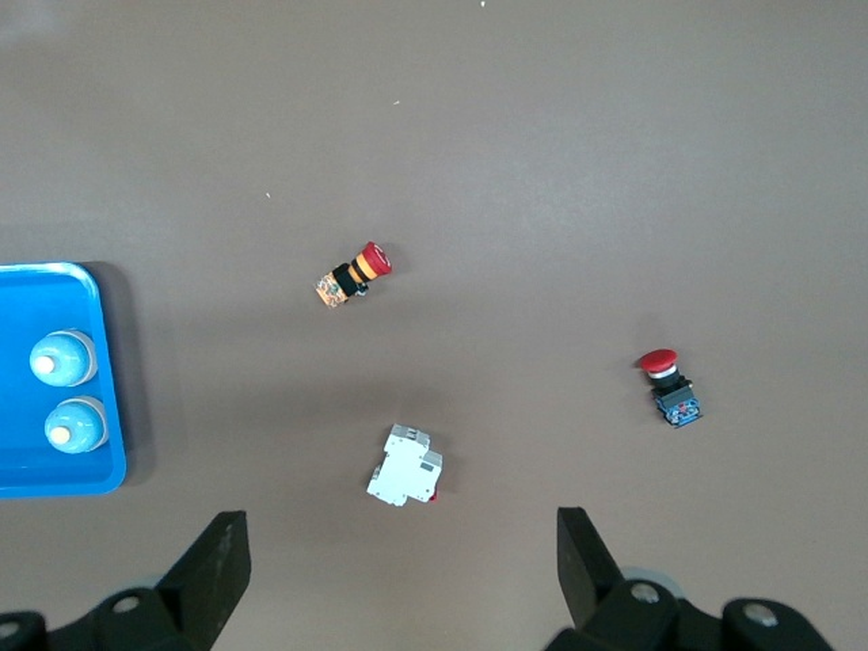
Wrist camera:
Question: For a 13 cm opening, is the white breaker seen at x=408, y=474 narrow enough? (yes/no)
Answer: yes

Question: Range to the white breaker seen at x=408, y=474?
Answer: Somewhere near 56.7 cm.

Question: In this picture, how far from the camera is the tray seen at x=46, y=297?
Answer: The tray seen at x=46, y=297 sits about 58.8 cm away.

